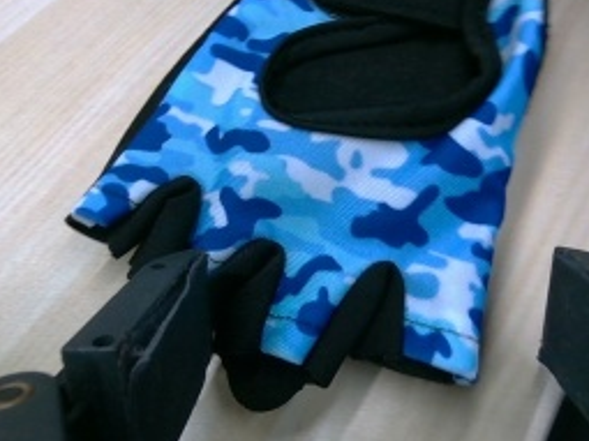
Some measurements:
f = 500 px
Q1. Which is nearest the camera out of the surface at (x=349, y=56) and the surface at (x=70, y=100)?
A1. Between the surface at (x=349, y=56) and the surface at (x=70, y=100), the one that comes first in depth is the surface at (x=349, y=56).

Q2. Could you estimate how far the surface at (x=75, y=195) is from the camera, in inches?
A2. The picture puts the surface at (x=75, y=195) at a depth of 5.5 inches.

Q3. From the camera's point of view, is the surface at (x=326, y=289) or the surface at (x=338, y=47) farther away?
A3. Given the surface at (x=338, y=47) and the surface at (x=326, y=289), the farther one from the lens is the surface at (x=338, y=47).

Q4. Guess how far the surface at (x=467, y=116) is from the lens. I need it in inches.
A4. The range from the camera to the surface at (x=467, y=116) is 3.9 inches.

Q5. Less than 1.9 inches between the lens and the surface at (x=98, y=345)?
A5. No.

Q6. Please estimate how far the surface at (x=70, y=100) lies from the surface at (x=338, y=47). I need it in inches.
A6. The estimated distance from the surface at (x=338, y=47) to the surface at (x=70, y=100) is 3.3 inches.

